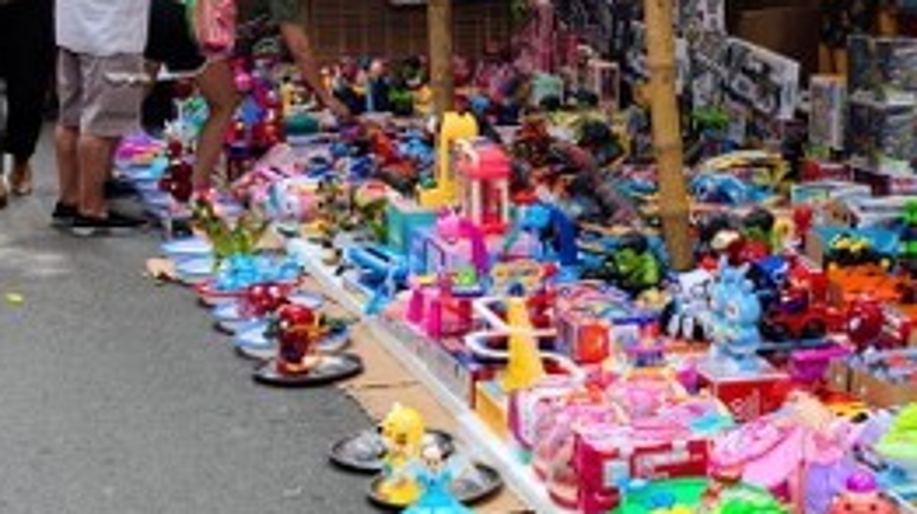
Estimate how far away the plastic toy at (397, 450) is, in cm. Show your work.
Edge pixels: (406, 405), (393, 510)
Physical span ≈ 29.8 cm
Span in the image = √((406 - 393)² + (510 - 405)²) = 106 px
Focal length ≈ 1700 px
Depth = focal length × physical span / span in the image = 1700 × 29.8 / 106 = 477.9 cm
